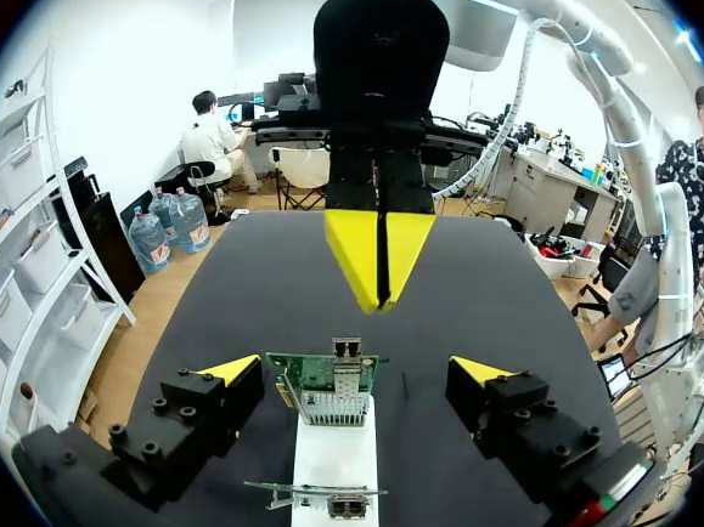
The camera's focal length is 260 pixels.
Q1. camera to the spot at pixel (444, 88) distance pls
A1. 7.2 ft

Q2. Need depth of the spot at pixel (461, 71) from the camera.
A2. 6.7 ft

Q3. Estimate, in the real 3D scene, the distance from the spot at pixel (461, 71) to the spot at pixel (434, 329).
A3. 9.8 ft

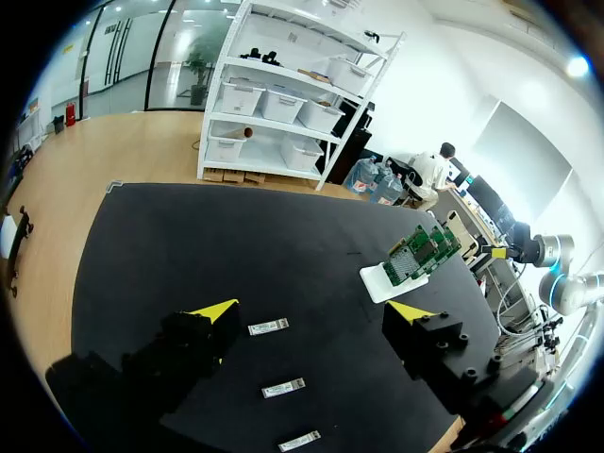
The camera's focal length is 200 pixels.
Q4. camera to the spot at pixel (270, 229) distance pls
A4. 1.2 ft

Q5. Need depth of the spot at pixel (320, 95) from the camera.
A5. 5.3 ft

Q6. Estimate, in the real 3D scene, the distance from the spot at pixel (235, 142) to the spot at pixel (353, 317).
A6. 4.7 ft

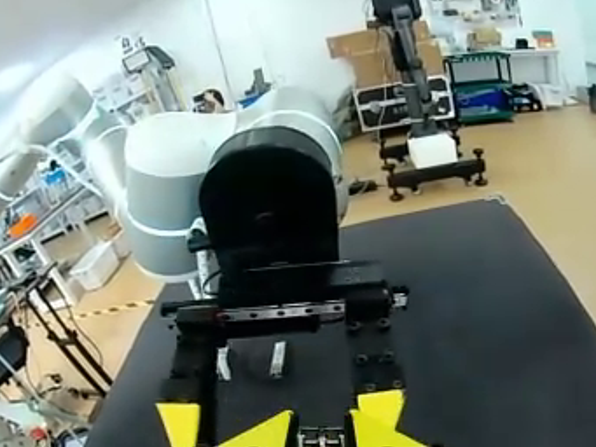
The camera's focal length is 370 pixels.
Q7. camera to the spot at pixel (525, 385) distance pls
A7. 1.0 ft

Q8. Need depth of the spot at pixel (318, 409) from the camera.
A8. 1.2 ft

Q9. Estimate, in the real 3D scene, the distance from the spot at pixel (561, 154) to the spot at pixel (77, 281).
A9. 13.6 ft

